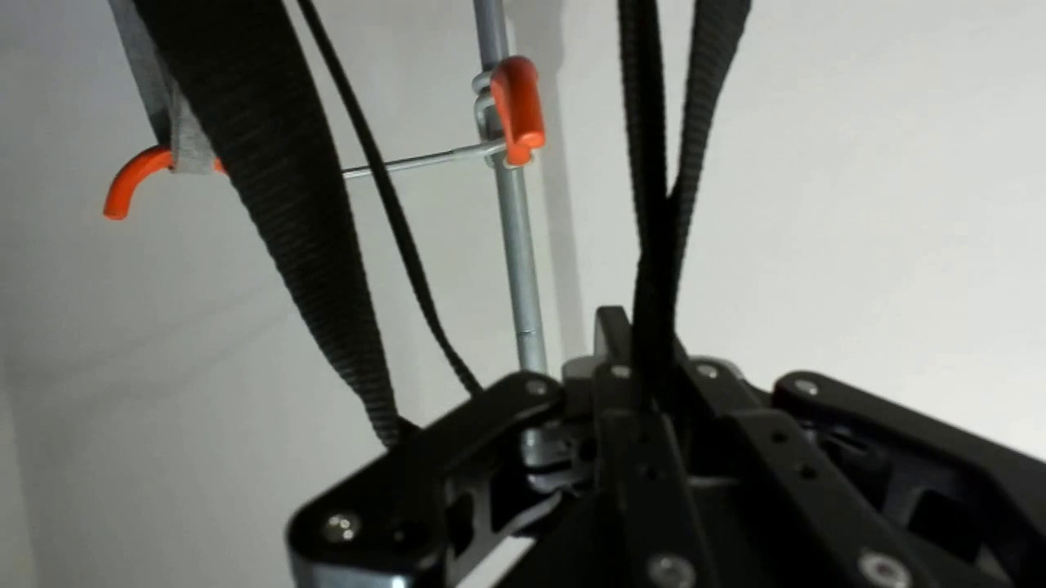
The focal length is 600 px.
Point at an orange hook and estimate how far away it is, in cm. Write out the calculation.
Location: (513, 78)
Opposite edges: (498, 113), (540, 107)
Size in pixels = sqrt((540 - 498)**2 + (113 - 107)**2) = 42 px
True size ~ 2.0 cm
Distance = focal length * true size / size in pixels = 600 * 2.0 / 42 = 28.6 cm
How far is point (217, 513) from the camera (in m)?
1.033
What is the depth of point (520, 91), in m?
0.275
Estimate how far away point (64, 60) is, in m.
1.073
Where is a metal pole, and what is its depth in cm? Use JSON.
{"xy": [525, 295], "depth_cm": 58.3}
